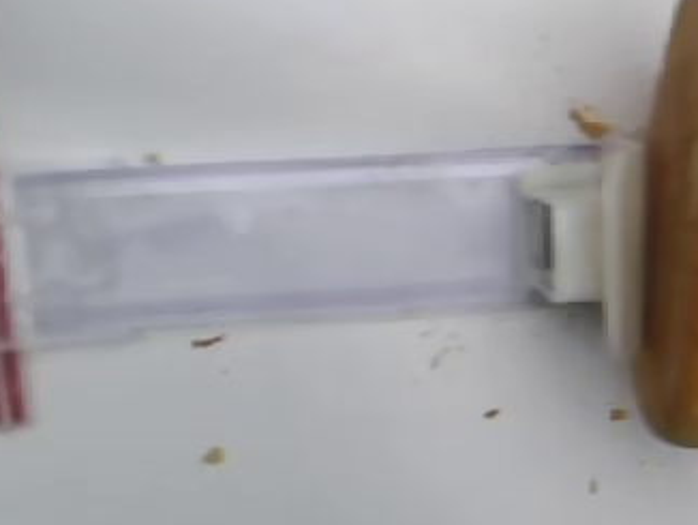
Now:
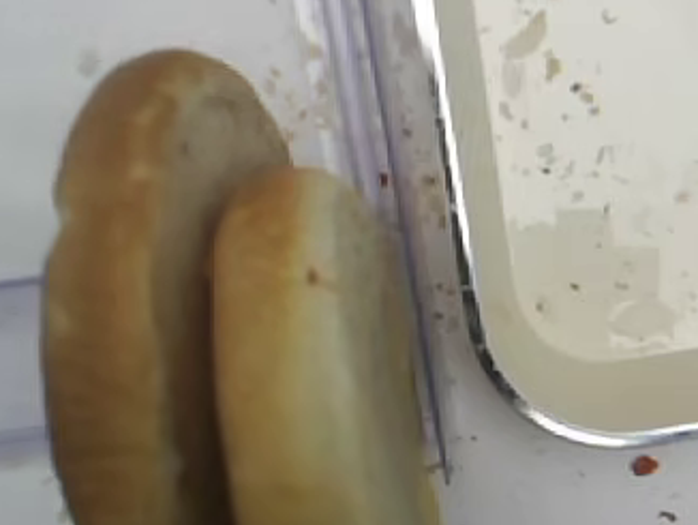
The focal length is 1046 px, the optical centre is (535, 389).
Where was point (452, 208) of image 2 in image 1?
out of view
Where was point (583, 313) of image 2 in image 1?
out of view
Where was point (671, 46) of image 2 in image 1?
out of view
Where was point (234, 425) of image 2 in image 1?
out of view
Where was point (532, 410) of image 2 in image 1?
out of view
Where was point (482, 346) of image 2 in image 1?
out of view
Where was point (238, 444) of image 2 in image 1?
out of view
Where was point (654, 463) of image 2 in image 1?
out of view
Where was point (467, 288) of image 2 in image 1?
out of view
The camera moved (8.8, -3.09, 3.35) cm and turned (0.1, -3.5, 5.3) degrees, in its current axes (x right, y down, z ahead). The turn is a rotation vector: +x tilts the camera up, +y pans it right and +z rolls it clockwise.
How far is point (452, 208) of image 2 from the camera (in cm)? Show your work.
Same point in image 1: out of view, so can't triangulate
Depth by eye ≈ 18.7 cm
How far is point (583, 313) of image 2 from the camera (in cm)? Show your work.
Same point in image 1: out of view, so can't triangulate
Depth by eye ≈ 21.3 cm
